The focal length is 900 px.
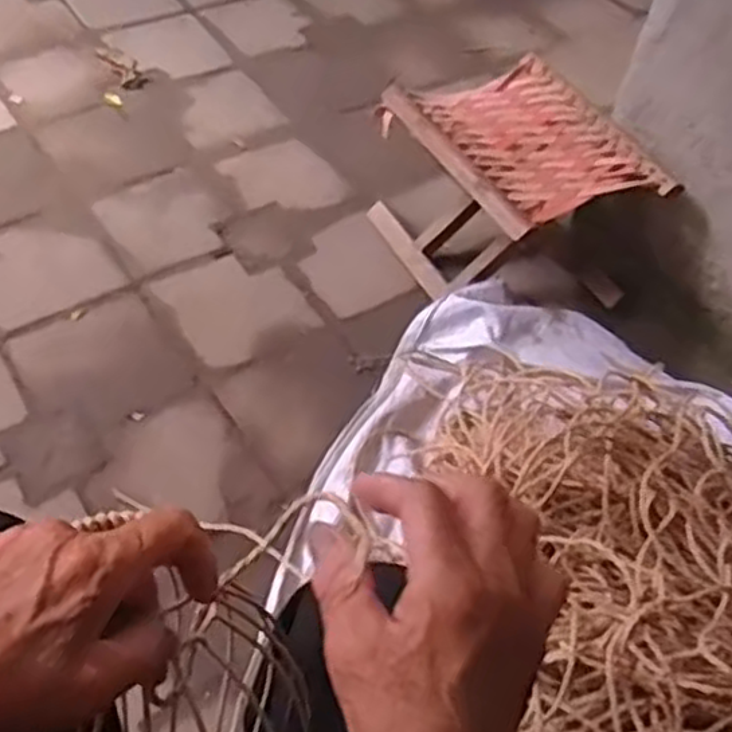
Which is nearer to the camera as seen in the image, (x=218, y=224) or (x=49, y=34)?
(x=218, y=224)

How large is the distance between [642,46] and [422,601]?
3.495 feet

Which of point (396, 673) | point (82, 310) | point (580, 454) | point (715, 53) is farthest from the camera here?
point (82, 310)

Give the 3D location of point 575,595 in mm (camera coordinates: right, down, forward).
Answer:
(204, 224, 873)

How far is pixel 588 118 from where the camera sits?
4.166 feet

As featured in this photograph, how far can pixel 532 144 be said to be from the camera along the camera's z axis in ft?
3.947

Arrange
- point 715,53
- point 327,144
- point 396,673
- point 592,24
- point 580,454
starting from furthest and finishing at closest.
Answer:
point 592,24 > point 327,144 > point 715,53 > point 580,454 > point 396,673

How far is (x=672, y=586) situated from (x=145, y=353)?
714 mm

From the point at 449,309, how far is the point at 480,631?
0.954 meters

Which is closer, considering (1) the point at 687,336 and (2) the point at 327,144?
(1) the point at 687,336

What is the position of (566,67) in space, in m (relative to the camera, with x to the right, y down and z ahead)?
(0.395, -0.589, 1.809)

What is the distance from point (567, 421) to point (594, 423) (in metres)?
0.029

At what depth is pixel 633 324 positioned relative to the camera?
136.8 centimetres

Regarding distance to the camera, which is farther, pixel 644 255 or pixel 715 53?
pixel 644 255

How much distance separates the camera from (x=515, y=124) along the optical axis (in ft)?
4.042

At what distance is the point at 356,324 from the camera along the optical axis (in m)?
1.283

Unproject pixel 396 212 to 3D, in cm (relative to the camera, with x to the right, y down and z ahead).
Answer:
(4.8, -23.9, 141.5)

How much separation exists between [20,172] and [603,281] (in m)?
0.925

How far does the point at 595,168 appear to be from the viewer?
1.192 meters

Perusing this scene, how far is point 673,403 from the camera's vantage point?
1.124m

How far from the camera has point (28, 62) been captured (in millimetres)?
1621

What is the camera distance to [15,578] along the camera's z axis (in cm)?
32.3

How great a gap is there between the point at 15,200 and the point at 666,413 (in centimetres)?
99.4
